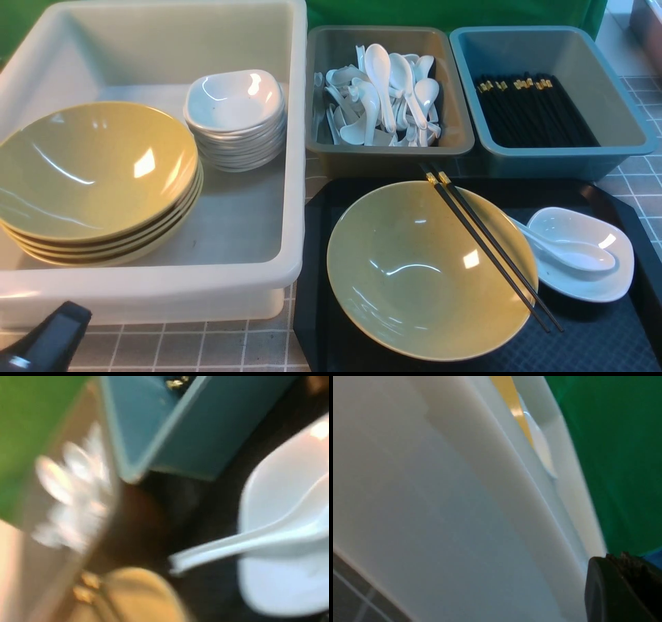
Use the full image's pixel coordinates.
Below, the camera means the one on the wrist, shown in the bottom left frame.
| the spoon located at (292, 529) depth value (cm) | 31.5 |
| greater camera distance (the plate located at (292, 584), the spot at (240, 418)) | spot at (240, 418) |
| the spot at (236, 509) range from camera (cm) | 39.4 |
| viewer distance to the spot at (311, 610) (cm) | 24.6 |
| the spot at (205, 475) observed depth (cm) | 41.7 |
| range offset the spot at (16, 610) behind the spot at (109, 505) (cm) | 13.0 |
